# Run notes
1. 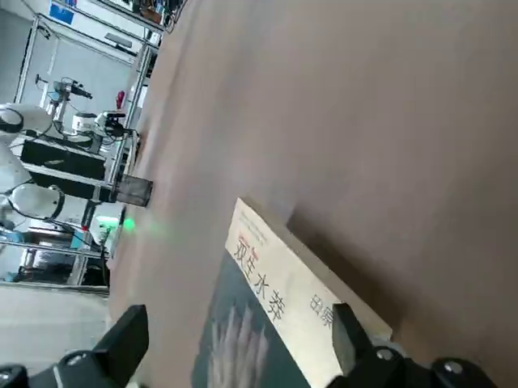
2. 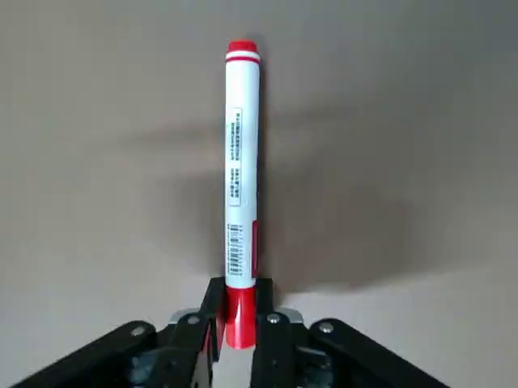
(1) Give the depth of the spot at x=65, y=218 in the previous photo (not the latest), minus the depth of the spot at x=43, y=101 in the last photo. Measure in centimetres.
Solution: 108.0 cm.
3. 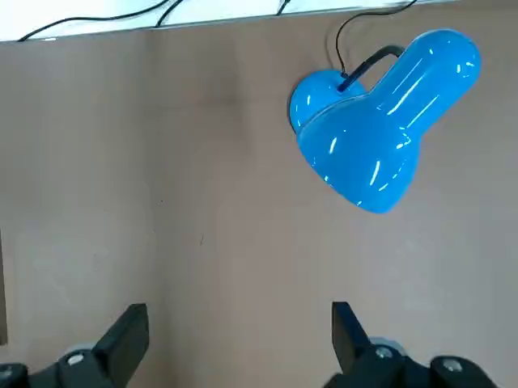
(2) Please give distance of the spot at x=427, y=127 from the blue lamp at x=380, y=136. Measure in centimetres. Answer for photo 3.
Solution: 3.8 cm.
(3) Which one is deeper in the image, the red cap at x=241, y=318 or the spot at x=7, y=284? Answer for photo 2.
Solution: The spot at x=7, y=284.
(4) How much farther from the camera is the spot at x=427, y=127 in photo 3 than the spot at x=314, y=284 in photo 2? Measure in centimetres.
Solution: 7.9 cm.
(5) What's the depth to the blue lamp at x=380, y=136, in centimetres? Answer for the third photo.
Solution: 22.7 cm.
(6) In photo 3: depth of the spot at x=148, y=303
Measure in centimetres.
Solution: 56.4 cm.
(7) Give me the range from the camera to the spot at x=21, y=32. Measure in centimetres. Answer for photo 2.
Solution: 17.8 cm.
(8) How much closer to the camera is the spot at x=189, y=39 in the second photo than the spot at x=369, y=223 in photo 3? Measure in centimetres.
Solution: 40.3 cm.
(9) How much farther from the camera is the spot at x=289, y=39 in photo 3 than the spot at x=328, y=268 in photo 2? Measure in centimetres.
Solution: 40.1 cm.
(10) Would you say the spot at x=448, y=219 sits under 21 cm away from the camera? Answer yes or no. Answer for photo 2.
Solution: Yes.
